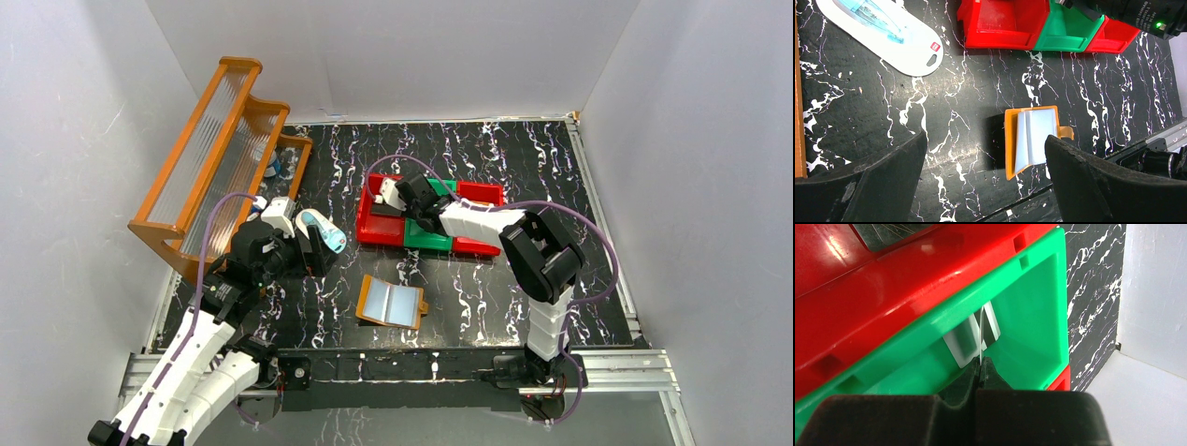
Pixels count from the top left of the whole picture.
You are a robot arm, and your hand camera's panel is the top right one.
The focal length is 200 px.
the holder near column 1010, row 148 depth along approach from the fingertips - 0.07 meters
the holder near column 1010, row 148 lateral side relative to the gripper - right
